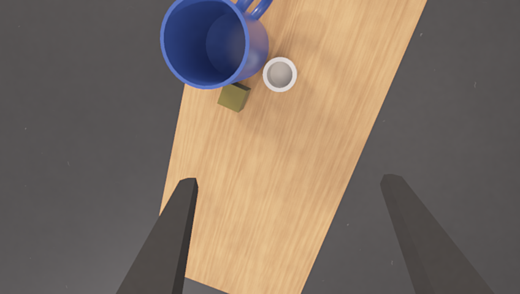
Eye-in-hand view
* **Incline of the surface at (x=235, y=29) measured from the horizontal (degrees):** 0
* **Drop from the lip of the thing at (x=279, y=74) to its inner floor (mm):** 21
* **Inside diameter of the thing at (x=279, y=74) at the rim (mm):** 27
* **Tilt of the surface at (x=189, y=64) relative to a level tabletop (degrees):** 90
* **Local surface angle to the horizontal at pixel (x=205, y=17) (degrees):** 90
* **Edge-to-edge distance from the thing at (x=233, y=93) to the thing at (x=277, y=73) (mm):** 21
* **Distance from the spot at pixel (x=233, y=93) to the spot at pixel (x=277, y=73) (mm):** 53
